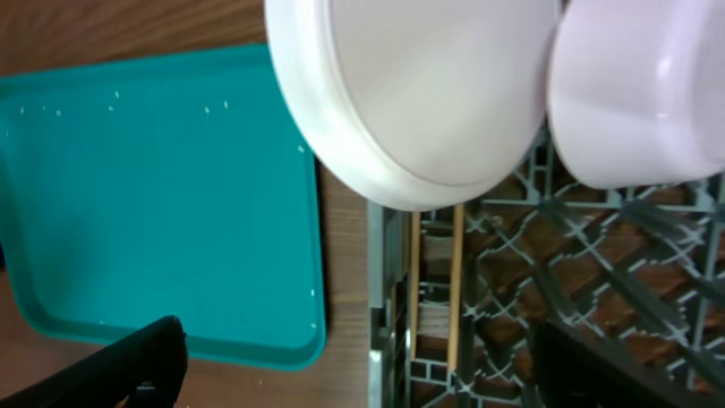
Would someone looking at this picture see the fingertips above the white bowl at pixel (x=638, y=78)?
No
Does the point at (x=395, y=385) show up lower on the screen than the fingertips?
Yes
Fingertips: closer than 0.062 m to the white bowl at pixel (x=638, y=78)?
No
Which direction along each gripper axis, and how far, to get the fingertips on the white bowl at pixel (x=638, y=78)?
0.116 m right, then 0.055 m up, then 0.089 m forward
